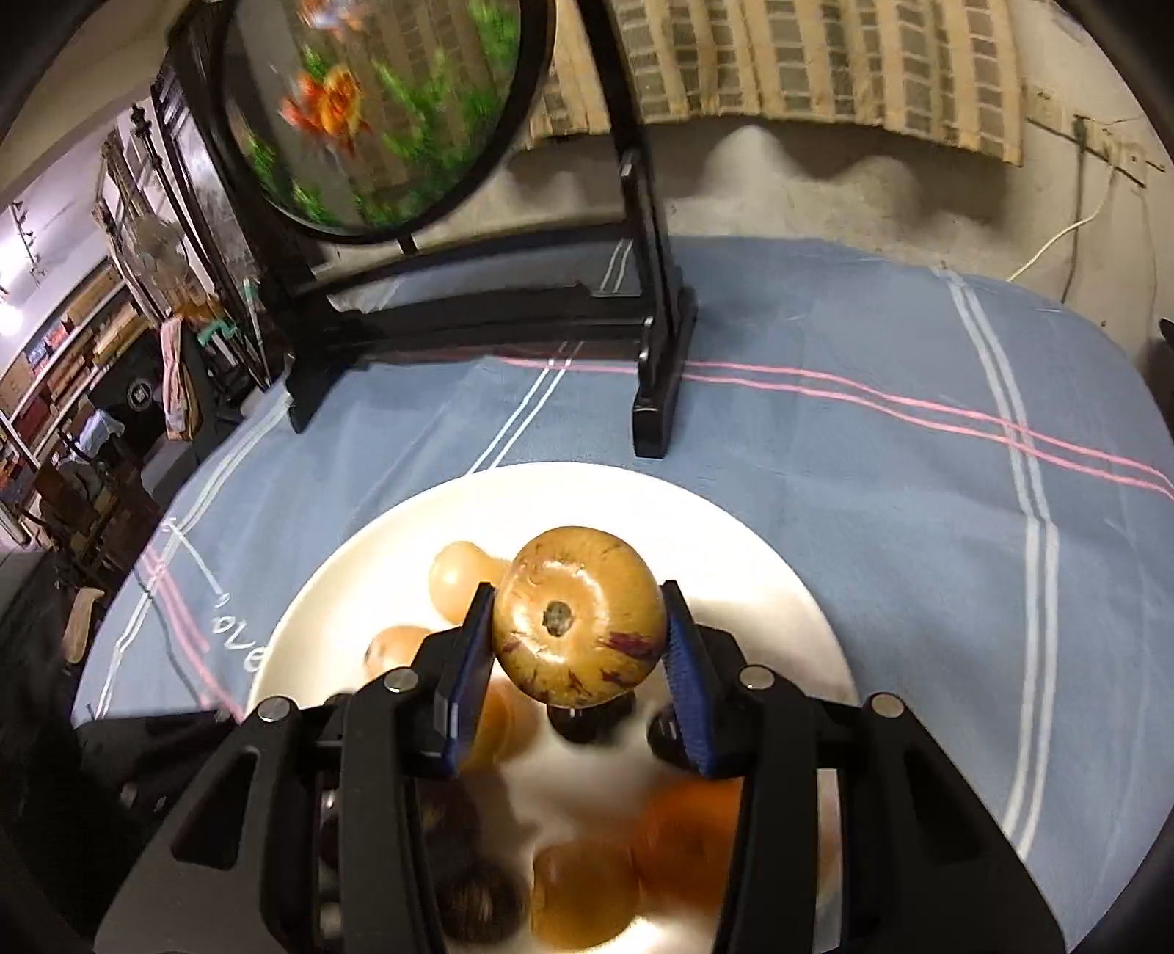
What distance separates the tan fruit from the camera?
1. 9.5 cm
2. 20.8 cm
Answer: 1.
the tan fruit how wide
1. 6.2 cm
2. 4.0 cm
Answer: 2.
